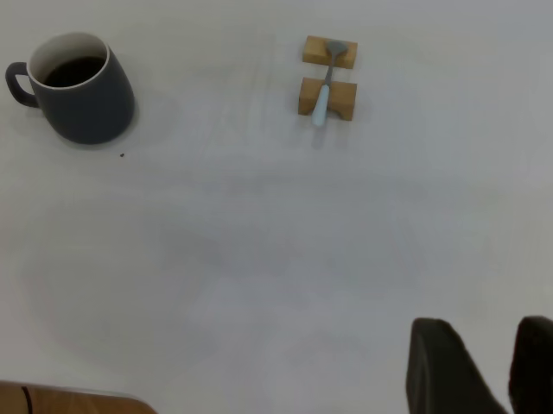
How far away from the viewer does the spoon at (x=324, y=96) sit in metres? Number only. 0.564
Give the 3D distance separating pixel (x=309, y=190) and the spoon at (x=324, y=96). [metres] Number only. 0.106
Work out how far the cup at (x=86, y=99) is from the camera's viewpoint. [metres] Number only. 0.513
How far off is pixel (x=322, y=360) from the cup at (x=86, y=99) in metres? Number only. 0.331
